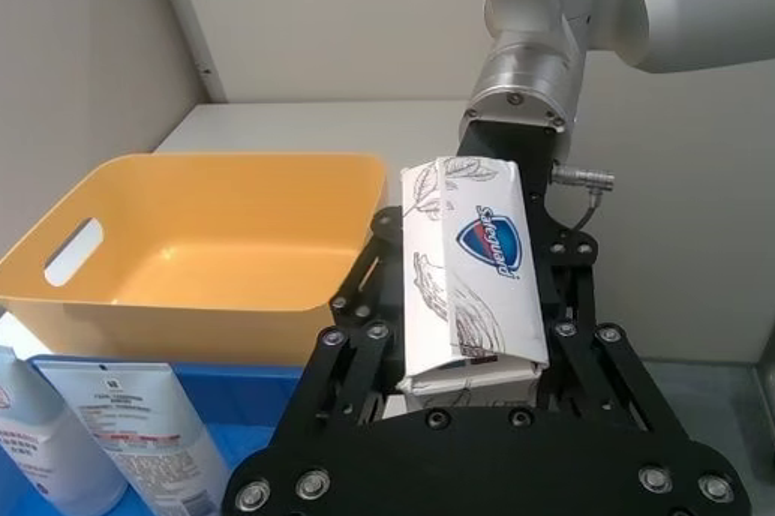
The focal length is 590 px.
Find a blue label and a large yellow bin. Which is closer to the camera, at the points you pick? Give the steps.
Blue label: at (492, 239), depth ≈ 15.9 cm
Large yellow bin: at (222, 258), depth ≈ 56.4 cm
Comparison: 15.9 < 56.4
Answer: blue label
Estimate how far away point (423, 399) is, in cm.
15.0
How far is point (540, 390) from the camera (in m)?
0.15
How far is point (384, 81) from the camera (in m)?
0.82
